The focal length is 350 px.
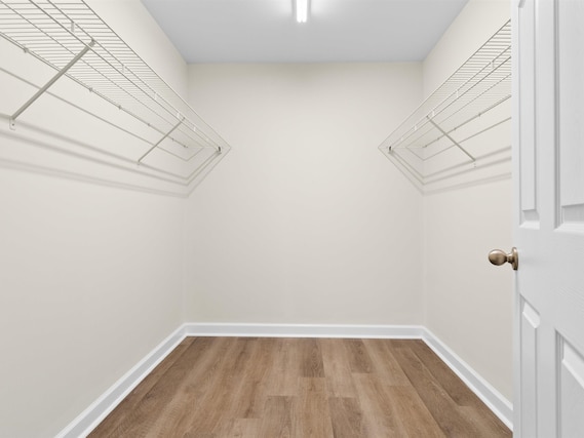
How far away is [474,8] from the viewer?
206cm

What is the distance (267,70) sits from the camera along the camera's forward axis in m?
2.96

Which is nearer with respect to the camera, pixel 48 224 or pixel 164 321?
pixel 48 224

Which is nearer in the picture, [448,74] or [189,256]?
[448,74]

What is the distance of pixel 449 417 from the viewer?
171 centimetres

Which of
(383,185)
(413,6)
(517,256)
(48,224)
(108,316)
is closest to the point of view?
(517,256)

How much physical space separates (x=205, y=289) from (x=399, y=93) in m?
2.35

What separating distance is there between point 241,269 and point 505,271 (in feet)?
6.41

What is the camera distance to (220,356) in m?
2.48

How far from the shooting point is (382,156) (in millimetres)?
2922

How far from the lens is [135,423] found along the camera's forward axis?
1.66m

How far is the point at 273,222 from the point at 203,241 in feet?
2.06

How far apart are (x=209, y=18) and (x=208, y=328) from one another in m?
2.36

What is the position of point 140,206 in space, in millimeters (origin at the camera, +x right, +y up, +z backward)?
(-932, 76, -2149)

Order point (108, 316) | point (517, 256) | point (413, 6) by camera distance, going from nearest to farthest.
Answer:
1. point (517, 256)
2. point (108, 316)
3. point (413, 6)

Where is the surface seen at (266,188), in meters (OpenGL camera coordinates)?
(-0.22, 0.26, -2.96)

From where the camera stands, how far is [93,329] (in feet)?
5.48

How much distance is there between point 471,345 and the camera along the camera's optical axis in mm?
2086

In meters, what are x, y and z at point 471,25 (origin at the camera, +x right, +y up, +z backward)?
(1.09, 1.17, -2.10)

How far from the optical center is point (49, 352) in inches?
54.4

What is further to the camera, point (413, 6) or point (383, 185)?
point (383, 185)

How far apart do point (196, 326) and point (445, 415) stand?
2.01m

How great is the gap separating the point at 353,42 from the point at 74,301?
8.03 feet
